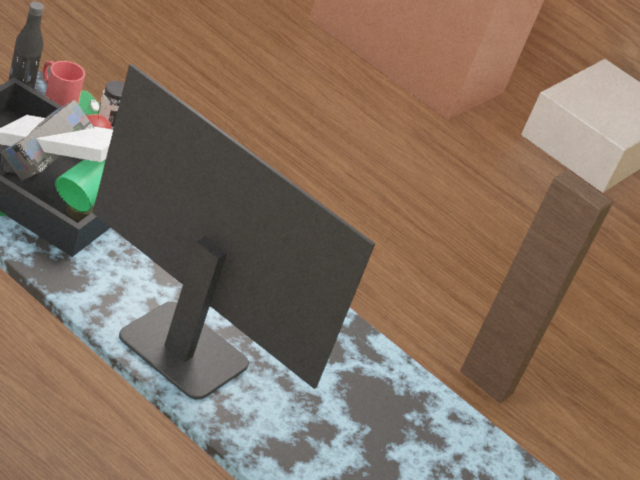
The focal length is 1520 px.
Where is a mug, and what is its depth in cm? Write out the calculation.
Position in the image: (63, 81)
Opposite edges: (47, 83), (82, 83)
Size in the image = 82 - 47 = 35 px
Physical size ~ 7.8 cm
Distance from the camera = focal length * physical size / size in the image = 1520 * 7.8 / 35 = 338.7 cm
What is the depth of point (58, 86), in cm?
336.0
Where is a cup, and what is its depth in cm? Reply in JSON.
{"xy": [80, 184], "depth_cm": 306.1}
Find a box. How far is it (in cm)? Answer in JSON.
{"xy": [31, 150], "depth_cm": 307.0}
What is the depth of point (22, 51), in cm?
331.8
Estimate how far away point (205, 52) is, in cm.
541.6
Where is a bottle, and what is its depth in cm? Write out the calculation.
Position in the image: (28, 48)
Opposite edges: (16, 41), (42, 46)
Size in the image = sqrt((42 - 16)**2 + (46 - 41)**2) = 26 px
Physical size ~ 5.5 cm
Distance from the camera = focal length * physical size / size in the image = 1520 * 5.5 / 26 = 321.5 cm
